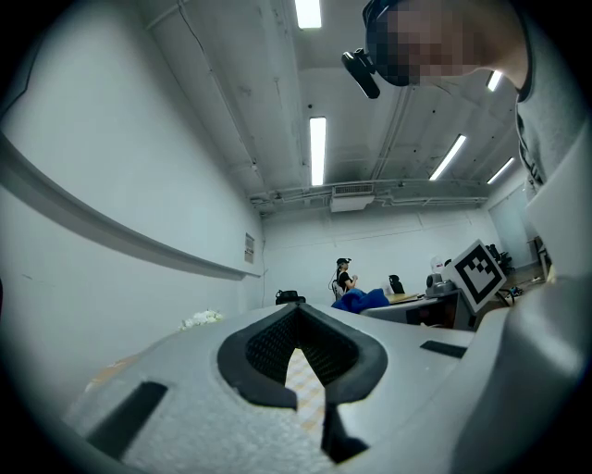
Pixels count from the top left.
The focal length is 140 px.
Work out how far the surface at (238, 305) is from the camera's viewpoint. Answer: 2.139 m.
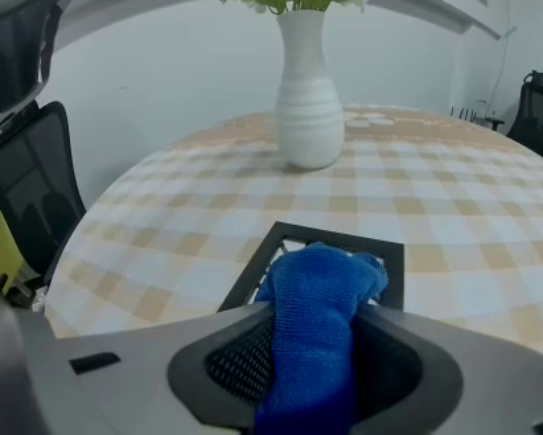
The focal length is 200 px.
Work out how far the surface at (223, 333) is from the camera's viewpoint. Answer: 0.077 m.
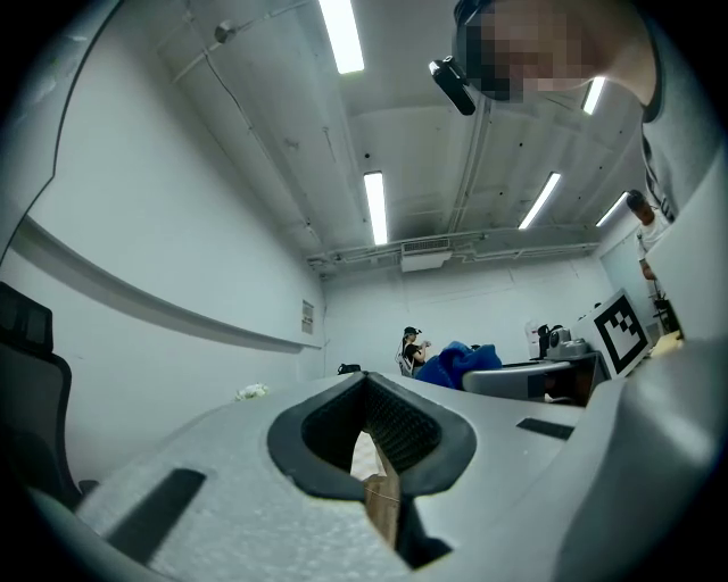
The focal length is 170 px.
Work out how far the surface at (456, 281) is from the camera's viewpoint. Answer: 3.433 m.
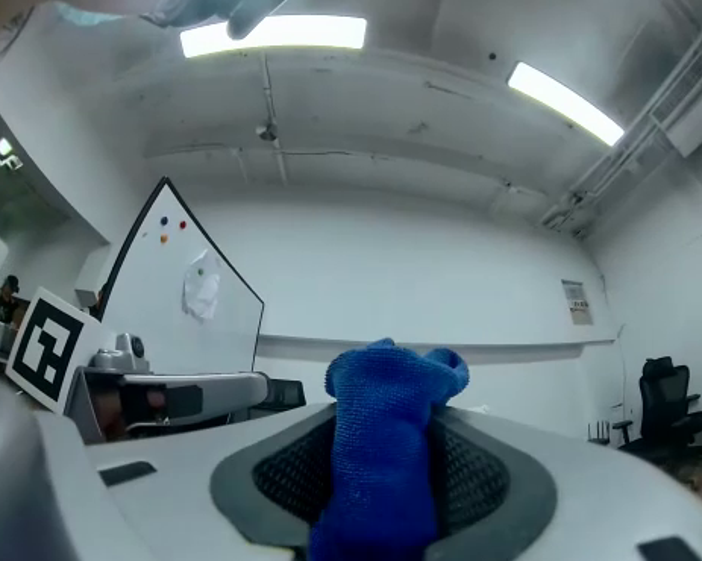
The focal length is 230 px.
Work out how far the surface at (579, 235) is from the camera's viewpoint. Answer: 2.254 m.
